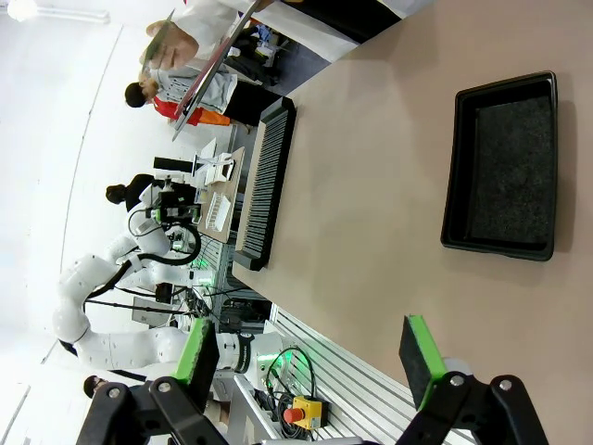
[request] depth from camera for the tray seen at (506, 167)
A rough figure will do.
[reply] That's 12 inches.
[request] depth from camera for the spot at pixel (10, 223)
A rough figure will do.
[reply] That's 141 inches.
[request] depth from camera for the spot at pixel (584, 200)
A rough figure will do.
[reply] That's 9 inches.
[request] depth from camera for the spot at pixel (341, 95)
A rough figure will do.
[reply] That's 26 inches.
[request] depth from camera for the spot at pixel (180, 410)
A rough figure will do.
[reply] That's 3 inches.
